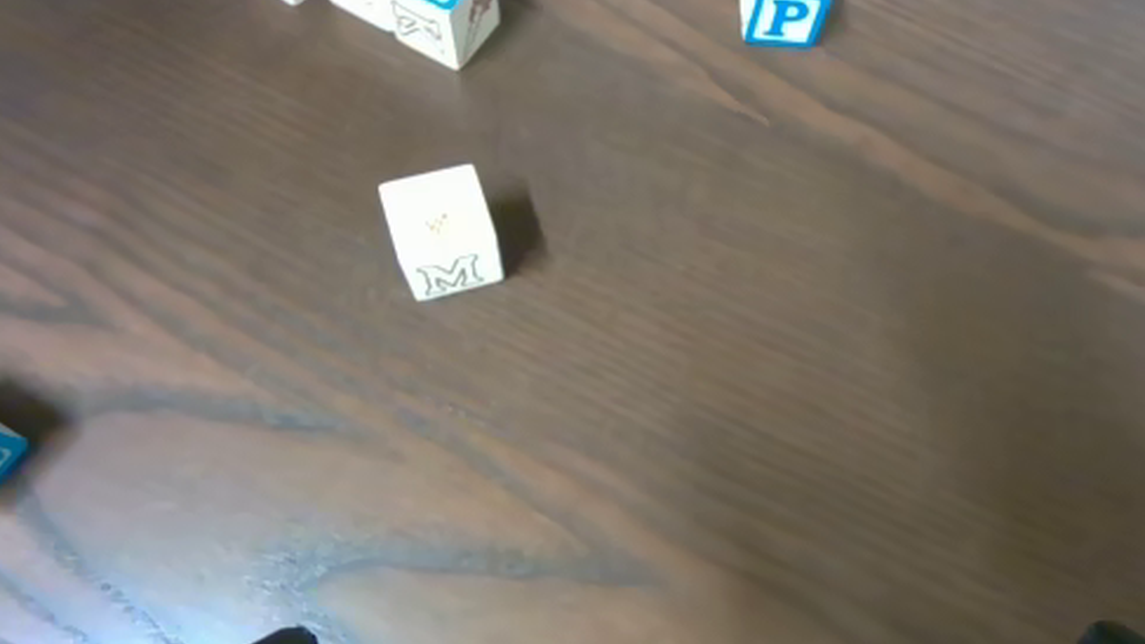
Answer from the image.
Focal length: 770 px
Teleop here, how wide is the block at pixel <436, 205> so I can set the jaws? 3.0 cm
